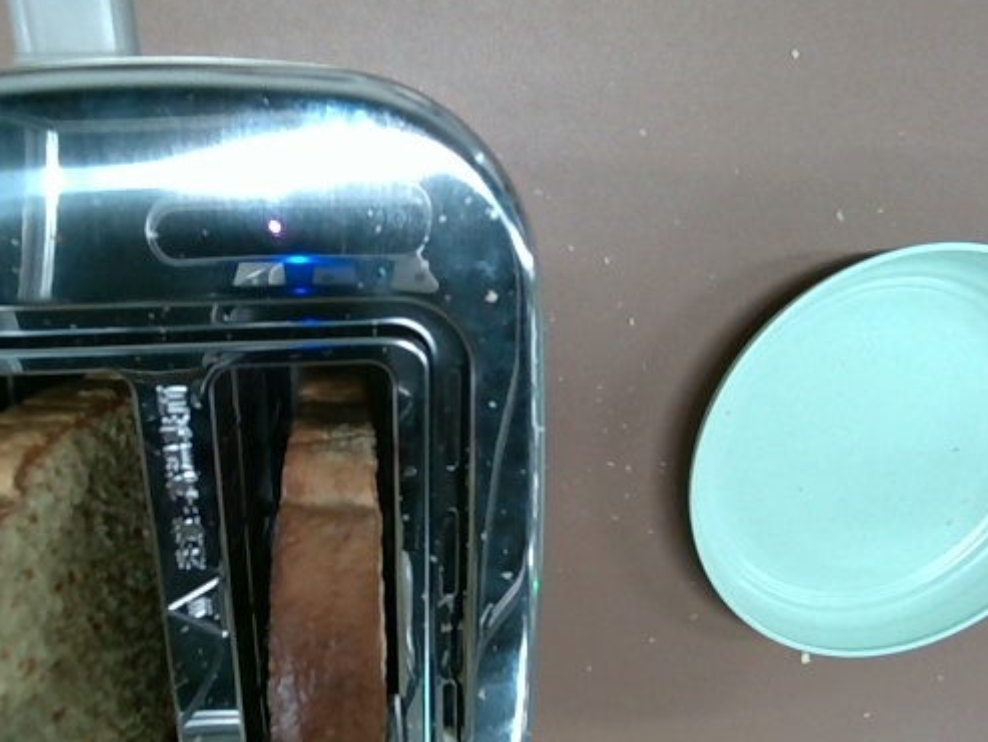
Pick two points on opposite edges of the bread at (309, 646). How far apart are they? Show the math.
True size ≈ 1.9 cm
Edges: (269, 646), (383, 646)
Size in pixels = 383 - 269 = 114 px
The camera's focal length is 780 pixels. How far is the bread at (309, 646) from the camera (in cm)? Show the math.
Depth = focal length * true size / size in pixels = 780 * 1.9 / 114 = 13.0 cm
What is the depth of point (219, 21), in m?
0.29
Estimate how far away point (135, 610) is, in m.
0.20
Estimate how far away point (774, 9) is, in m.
0.31
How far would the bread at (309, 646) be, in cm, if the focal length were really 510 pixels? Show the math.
Depth = focal length * true size / size in pixels = 510 * 1.9 / 114 = 8.5 cm
